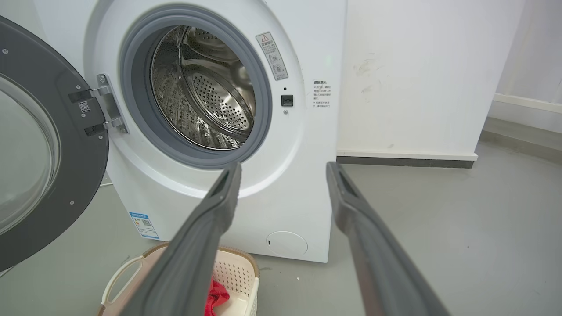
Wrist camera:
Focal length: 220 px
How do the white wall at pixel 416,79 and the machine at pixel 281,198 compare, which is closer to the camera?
the machine
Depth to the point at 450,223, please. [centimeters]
73.8 cm
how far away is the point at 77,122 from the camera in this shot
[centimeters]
44.0 cm
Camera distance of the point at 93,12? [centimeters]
39.8 cm
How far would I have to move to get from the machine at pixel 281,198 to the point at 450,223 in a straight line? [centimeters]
64.6 cm
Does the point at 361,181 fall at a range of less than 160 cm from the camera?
yes
